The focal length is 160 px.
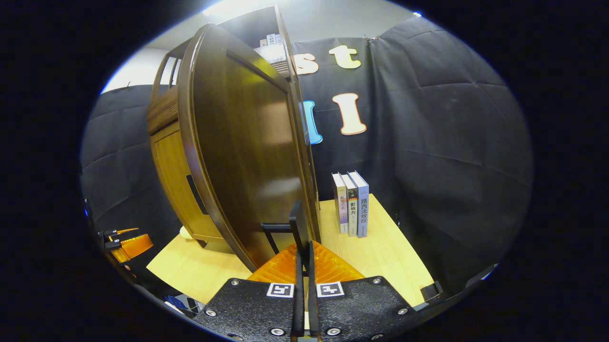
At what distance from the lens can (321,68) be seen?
29.63 inches

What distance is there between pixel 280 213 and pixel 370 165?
2.774 ft

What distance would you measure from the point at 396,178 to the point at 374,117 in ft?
1.475

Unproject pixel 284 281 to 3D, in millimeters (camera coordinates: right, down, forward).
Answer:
(-13, 75, 71)

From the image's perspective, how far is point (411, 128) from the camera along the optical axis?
611mm

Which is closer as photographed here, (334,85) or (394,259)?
(394,259)

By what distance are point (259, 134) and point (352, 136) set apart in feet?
2.635

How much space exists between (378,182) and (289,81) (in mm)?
879

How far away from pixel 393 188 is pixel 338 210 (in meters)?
0.580

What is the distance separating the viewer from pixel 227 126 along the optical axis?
11.5cm

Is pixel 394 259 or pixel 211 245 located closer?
pixel 394 259

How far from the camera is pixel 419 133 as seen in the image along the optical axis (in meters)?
0.566

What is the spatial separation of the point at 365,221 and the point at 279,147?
410 millimetres

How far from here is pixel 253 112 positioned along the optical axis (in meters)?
0.155

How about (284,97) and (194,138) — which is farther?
(284,97)

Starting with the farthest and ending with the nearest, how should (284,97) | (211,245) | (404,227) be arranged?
(404,227) > (211,245) > (284,97)

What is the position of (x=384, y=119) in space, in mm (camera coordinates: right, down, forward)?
(486, -391, 800)

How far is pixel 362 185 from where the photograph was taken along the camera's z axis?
442 millimetres

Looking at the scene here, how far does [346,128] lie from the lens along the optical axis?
2.804 ft

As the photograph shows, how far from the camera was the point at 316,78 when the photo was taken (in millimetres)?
774

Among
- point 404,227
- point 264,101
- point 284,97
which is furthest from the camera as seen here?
point 404,227

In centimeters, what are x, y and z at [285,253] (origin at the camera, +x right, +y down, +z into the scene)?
(-1.7, 7.5, 11.2)

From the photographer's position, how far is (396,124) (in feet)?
2.353
